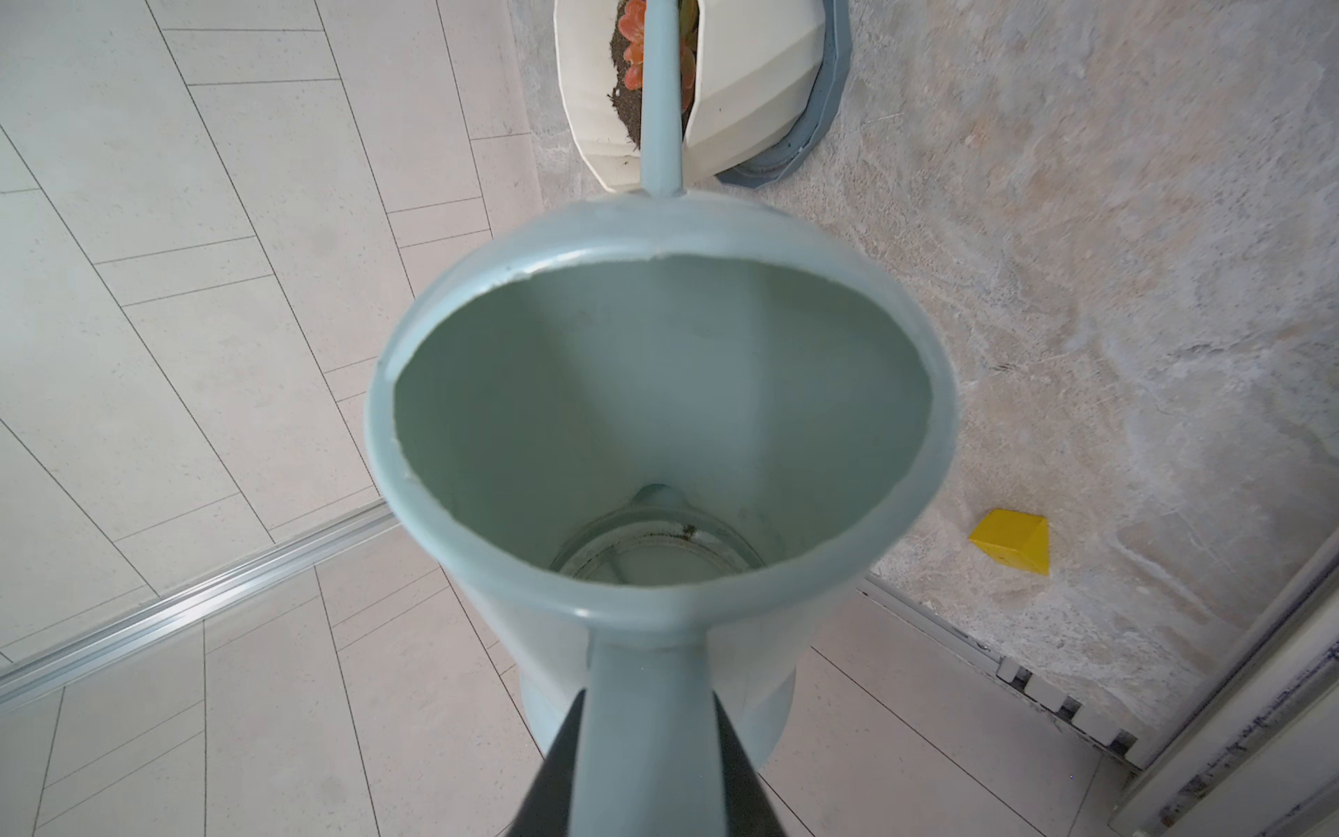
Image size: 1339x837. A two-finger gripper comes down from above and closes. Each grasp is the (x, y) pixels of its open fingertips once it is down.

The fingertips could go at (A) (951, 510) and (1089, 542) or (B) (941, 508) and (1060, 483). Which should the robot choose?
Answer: A

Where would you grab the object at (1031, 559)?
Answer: [[958, 528], [1082, 549]]

